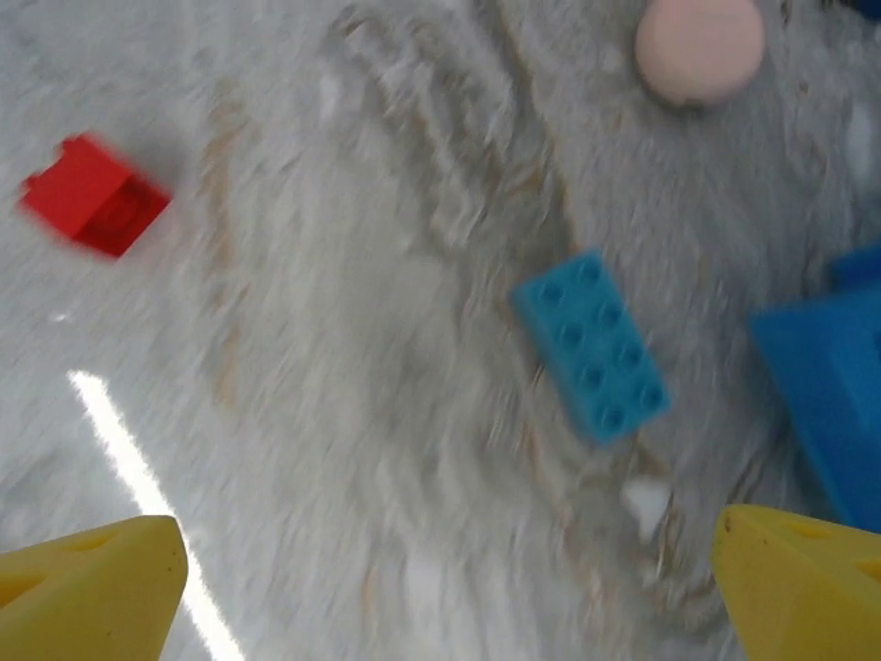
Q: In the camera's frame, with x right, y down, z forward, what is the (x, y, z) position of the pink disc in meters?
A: (0.098, -0.108, 0.203)
